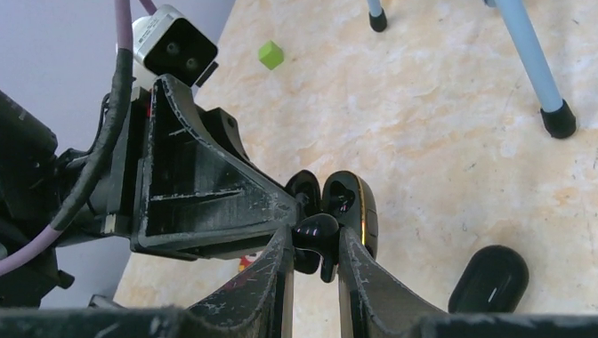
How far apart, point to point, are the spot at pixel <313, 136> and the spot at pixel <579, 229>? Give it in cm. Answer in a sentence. The segment joining the spot at pixel <313, 136> and the spot at pixel <579, 229> has a length of 28.5 centimetres.
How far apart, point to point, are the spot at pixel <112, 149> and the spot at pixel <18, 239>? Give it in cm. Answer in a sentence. The segment joining the spot at pixel <112, 149> and the spot at pixel <18, 239> has a length of 10.7 centimetres.
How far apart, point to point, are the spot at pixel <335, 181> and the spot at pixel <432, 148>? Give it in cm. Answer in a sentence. The segment joining the spot at pixel <335, 181> and the spot at pixel <432, 148> has a length of 17.3 centimetres.
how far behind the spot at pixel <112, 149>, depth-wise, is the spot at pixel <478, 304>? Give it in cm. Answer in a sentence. The depth gap between the spot at pixel <112, 149> and the farther spot at pixel <478, 304> is 3.5 centimetres.
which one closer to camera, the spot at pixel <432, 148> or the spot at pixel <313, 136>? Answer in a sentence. Between the spot at pixel <432, 148> and the spot at pixel <313, 136>, the lens is nearest to the spot at pixel <432, 148>.
